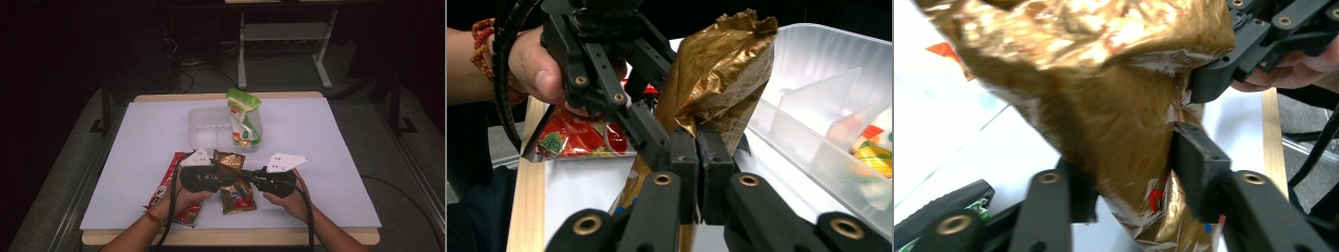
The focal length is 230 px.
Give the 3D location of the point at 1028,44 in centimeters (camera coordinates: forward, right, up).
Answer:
(4.0, -1.5, 1.4)

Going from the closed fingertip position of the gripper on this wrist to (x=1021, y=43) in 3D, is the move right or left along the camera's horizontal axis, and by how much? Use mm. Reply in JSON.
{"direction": "left", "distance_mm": 26}

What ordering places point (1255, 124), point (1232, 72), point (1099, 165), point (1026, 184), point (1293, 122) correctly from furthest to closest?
point (1293, 122) → point (1255, 124) → point (1026, 184) → point (1232, 72) → point (1099, 165)

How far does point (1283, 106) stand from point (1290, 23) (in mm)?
1658

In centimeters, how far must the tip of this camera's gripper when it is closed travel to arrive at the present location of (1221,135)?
15.9

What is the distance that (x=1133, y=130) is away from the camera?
2.34 inches

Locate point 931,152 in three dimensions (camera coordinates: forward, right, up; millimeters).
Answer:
(148, -121, -17)

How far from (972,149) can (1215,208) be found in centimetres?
17.9

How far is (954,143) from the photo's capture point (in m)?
0.17

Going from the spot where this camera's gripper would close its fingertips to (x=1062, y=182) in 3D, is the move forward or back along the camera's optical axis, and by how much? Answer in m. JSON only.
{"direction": "back", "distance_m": 0.048}

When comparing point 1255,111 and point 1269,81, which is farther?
point 1255,111

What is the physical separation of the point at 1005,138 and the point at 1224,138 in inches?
8.22

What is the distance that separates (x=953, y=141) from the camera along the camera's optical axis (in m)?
0.16

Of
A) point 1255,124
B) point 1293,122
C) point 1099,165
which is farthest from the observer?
point 1293,122

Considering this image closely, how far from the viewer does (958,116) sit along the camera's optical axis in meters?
0.16

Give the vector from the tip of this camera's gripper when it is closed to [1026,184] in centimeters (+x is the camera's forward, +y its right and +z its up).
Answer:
(5.4, -7.6, -3.5)

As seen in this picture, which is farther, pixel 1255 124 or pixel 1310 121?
pixel 1310 121

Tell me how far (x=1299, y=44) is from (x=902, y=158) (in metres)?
0.22

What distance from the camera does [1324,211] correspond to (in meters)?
0.35

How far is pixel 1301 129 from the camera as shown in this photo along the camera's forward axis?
4.325 feet

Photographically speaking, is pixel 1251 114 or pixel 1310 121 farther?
pixel 1310 121

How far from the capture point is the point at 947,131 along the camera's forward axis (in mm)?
156

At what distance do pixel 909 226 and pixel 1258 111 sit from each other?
1.067ft

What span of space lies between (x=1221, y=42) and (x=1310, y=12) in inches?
2.42

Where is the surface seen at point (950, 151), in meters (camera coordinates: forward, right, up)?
(0.166, -0.121, -0.019)

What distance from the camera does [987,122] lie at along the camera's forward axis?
0.19 m

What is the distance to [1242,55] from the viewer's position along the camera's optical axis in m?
0.10
